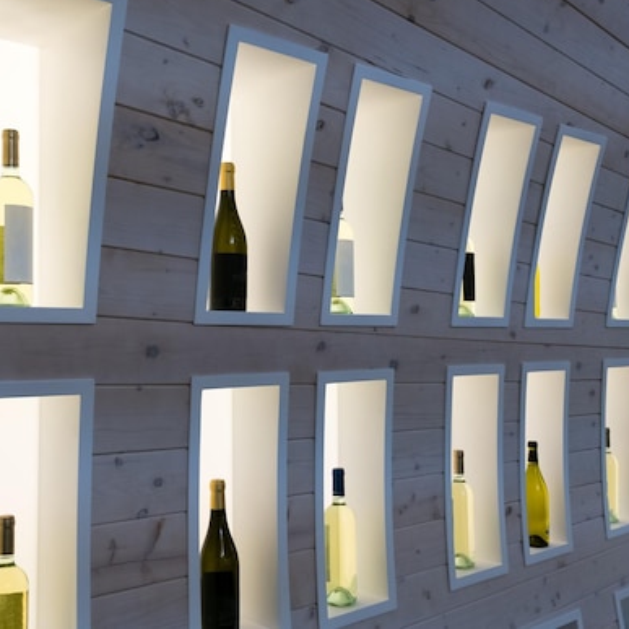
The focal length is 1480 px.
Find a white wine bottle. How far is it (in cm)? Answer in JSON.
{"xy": [10, 231], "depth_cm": 266.0}
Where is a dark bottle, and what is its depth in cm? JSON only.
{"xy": [228, 247], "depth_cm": 306.6}
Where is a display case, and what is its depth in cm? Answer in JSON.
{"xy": [264, 169], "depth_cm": 306.9}
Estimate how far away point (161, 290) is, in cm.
277.3
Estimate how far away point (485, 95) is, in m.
3.492
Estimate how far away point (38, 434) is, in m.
2.781
